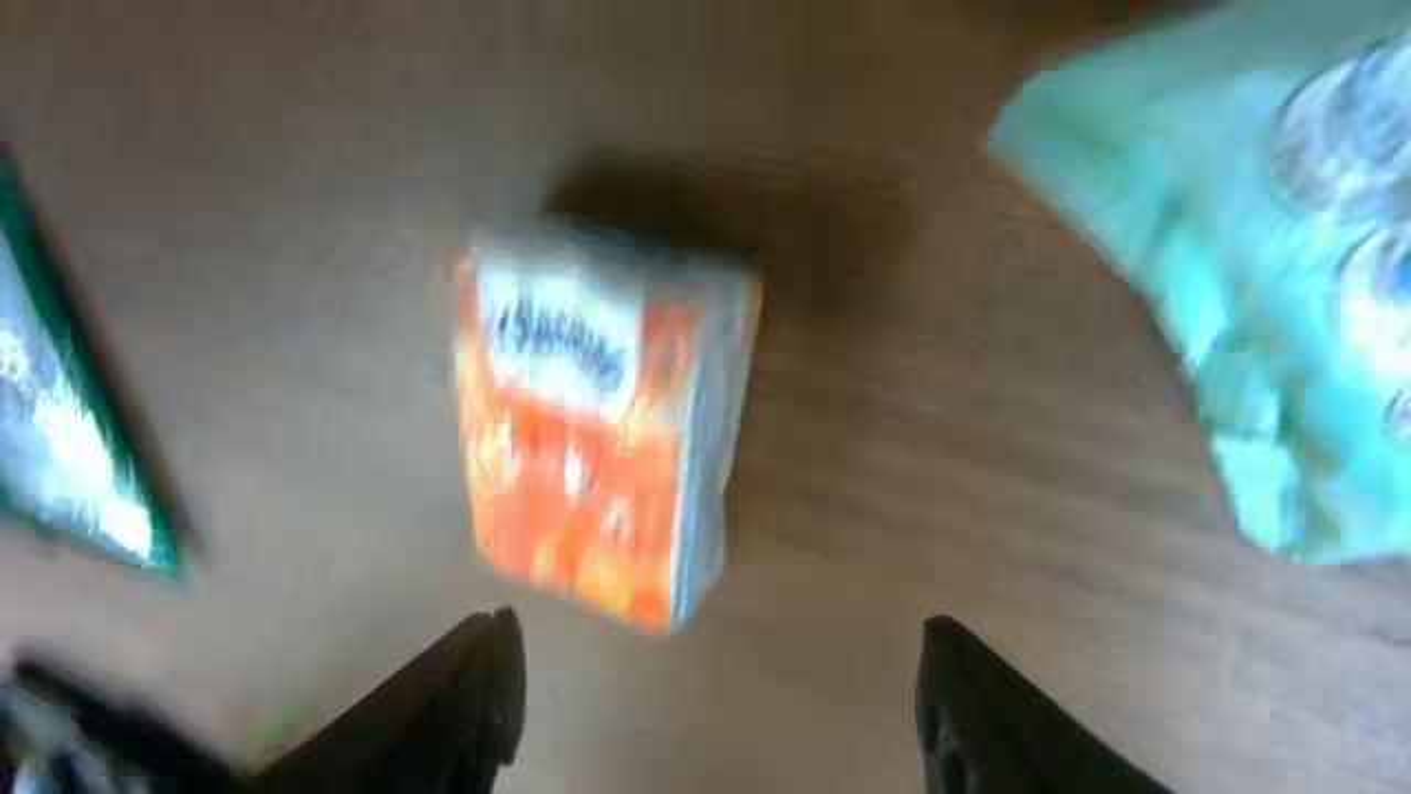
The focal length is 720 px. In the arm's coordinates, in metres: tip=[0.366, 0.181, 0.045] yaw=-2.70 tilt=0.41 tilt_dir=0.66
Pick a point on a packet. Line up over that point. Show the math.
Packet: at (605, 329)
Spot straight below the gripper: (813, 442)
Offset right in the picture ≈ -0.024 m
Offset up in the picture ≈ 0.034 m
Picture right, in the arm's axes = (cos(yaw), sin(yaw)) = (cos(-2.70), sin(-2.70)) = (-0.904, -0.427)
Picture up, in the arm's axes = (-sin(yaw), cos(yaw)) = (0.427, -0.904)
Move = offset right · picture right + offset up · picture up = -0.024 · (-0.904, -0.427) + 0.034 · (0.427, -0.904) = (0.036, -0.020) m
Target = tip + move = (0.366, 0.181) + (0.036, -0.020) = (0.402, 0.161) m
Distance to move = √(0.036² + (-0.020)²) = 0.041 m
Lined up before the move (within 0.02 m)? 0.041 ≥ 0.02, so no
